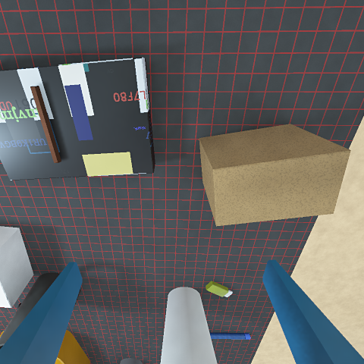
[INFO] measured depth of the cup @ column 186, row 330: 10.7 inches.
[INFO] the pen @ column 230, row 336 depth: 15.5 inches.
[INFO] the cup @ column 186, row 330 / the plug @ column 218, row 289 distance: 3.1 inches.
[INFO] depth at the plug @ column 218, row 289: 12.8 inches.
[INFO] point column 216, row 79 depth (from camera): 7.6 inches.
[INFO] more distant: the box @ column 271, row 174 or point column 320, row 42: Point column 320, row 42.
